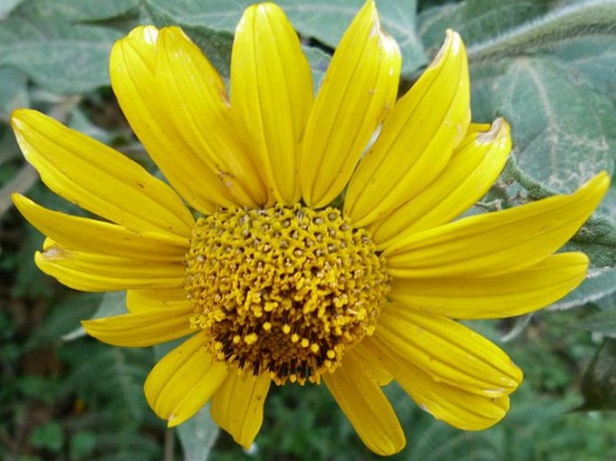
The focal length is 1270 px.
Before I do anything, I need to know how wide the flower center dome is. Measure in cm. Round it. Digits only.
=> 3
So how far away from us is the flower center dome in this picture? Measure in cm. Round it. Digits only.
=> 19
What does the yellow petal near x=496, y=237 measure lengthwise? Measure in cm. Round it. Digits only.
=> 3
Measure the straight-line distance from the flower center dome near x=282, y=289 to the yellow petal near x=496, y=237. Measure in cm. Round it. Digits only.
=> 3
Does the yellow petal near x=496, y=237 fit in 2 centimetres of space side to side? Return a boolean.
=> True
